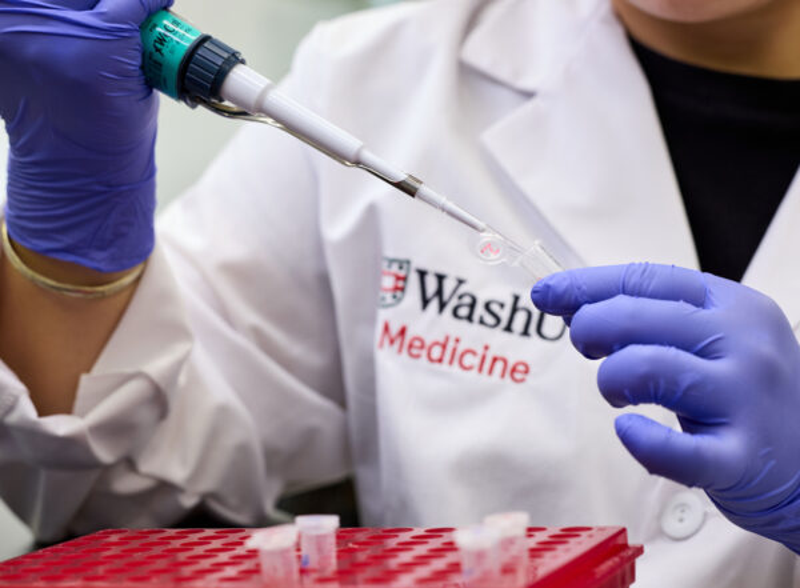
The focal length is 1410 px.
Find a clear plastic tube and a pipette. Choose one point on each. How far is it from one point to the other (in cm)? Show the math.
Clear plastic tube: pixel (318, 542), depth ≈ 44.2 cm
Pipette: pixel (262, 103), depth ≈ 53.2 cm
Gap across the image ≈ 15.2 cm
Depth gap = 53.2 - 44.2 = 9.0 cm
Distance = sqrt(gap across the image^2 + depth gap^2) = sqrt(15.2^2 + 9.0^2) = 17.7 cm
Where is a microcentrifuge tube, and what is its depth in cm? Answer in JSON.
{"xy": [516, 255], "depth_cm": 55.0}
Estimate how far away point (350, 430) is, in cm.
75.8
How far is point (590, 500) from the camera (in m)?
0.629
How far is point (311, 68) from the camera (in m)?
0.751
